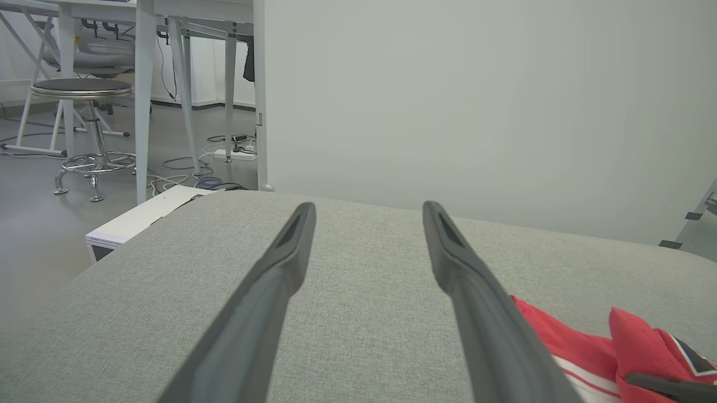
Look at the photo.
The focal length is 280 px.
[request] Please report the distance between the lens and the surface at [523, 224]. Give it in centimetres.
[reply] 75.0 cm.
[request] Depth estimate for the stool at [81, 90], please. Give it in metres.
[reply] 0.956 m.
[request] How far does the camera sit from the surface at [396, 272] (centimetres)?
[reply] 35.0 cm.
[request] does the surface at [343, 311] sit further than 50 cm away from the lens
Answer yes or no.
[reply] No.
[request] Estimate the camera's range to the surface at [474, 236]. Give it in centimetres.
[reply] 46.2 cm.
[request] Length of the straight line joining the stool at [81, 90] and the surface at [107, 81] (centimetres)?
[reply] 14.6 cm.
